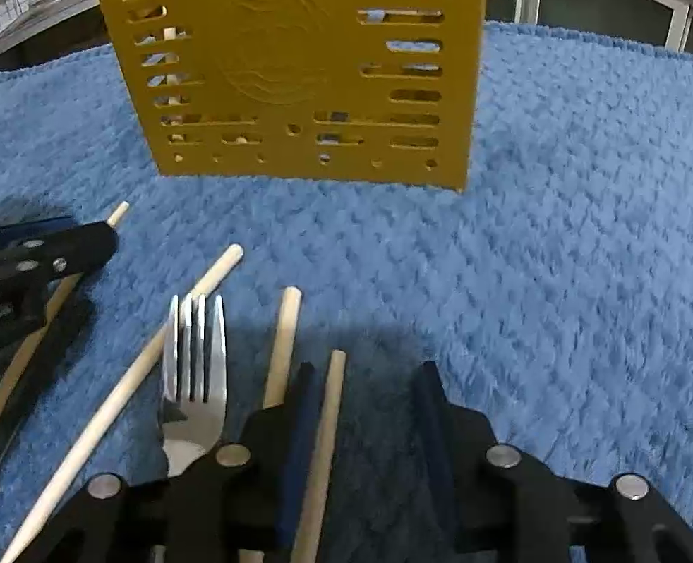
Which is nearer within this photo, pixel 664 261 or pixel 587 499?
pixel 587 499

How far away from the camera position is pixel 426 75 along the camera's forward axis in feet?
0.471

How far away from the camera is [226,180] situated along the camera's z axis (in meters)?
0.195

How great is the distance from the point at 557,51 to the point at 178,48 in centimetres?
27.3

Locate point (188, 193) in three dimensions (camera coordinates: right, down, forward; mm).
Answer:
(-74, -40, 191)

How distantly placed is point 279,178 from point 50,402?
137mm

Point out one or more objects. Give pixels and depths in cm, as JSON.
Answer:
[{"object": "metal fork", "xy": [192, 362], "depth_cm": 13.6}, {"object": "blue towel", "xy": [646, 292], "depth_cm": 13.8}, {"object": "yellow slotted utensil holder", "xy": [308, 32], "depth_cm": 13.5}]

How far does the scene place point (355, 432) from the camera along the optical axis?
0.120 metres

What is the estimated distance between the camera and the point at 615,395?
4.61 inches

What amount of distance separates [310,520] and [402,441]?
0.114 feet

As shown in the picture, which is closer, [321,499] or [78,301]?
[321,499]

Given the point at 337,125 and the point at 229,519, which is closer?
the point at 229,519

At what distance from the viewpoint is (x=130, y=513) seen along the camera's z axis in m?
0.066

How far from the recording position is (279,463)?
3.13 inches

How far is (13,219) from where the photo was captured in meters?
0.198

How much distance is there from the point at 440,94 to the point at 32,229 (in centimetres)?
17.8

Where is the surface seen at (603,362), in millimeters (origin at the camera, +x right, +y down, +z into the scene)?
(85, 28, 124)

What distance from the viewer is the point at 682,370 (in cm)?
11.7
